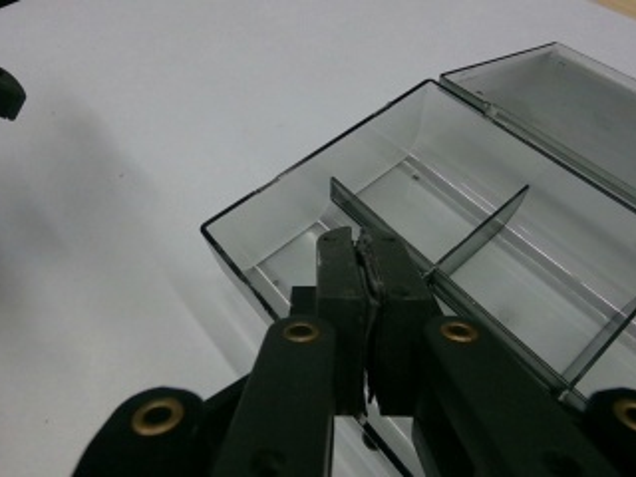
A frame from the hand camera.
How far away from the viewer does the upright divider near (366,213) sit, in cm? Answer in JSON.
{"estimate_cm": 18.4}
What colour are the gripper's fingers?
The gripper's fingers are black.
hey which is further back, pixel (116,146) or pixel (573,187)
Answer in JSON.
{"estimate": "pixel (116,146)"}
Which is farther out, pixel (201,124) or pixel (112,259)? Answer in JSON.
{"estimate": "pixel (201,124)"}
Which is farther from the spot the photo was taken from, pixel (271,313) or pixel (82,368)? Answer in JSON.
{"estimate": "pixel (82,368)"}
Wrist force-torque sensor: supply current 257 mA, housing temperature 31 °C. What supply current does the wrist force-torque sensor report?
The wrist force-torque sensor reports a supply current of 257 mA.
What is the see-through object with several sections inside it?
A plastic compartment box
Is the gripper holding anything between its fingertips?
Nothing that can be seen
